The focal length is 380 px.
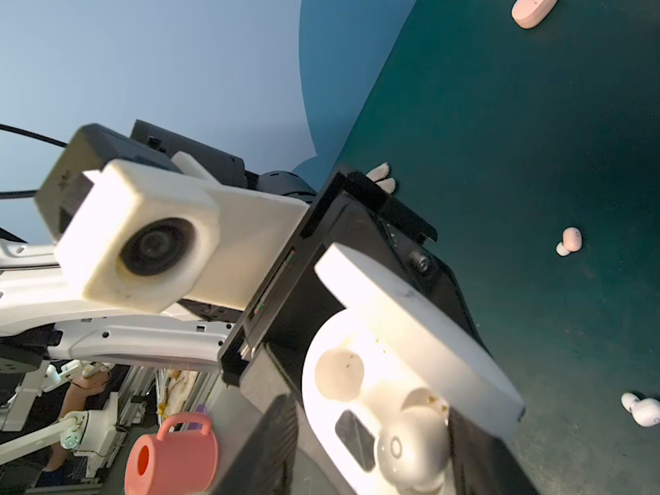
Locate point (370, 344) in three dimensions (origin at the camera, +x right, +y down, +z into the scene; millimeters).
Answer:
(13, 26, 114)

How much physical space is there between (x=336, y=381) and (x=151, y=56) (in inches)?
25.28

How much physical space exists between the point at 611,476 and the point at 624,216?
0.197 m

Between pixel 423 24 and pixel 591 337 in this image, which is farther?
pixel 423 24

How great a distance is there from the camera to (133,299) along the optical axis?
11.2 centimetres

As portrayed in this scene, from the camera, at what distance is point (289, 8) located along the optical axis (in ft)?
2.092

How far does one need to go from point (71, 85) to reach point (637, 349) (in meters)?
0.754

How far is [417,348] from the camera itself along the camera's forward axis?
7.7 cm

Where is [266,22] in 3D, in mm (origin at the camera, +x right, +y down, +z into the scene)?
(-110, -373, 635)

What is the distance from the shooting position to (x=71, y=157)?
11.6 centimetres

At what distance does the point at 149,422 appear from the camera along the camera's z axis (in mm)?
1249

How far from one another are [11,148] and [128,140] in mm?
611

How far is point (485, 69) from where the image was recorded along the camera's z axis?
0.485m

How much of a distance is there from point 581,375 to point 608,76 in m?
0.281

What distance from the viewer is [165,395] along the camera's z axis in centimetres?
105.6

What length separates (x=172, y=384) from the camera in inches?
41.32

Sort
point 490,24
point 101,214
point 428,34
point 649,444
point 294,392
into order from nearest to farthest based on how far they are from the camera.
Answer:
point 101,214 < point 294,392 < point 649,444 < point 490,24 < point 428,34

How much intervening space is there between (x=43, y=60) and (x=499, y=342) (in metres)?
0.691

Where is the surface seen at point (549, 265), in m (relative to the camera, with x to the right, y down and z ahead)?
(0.222, 0.016, 0.359)

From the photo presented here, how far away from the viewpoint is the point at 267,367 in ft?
0.475

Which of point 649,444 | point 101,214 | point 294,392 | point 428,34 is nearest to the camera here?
point 101,214

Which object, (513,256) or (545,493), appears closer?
(545,493)
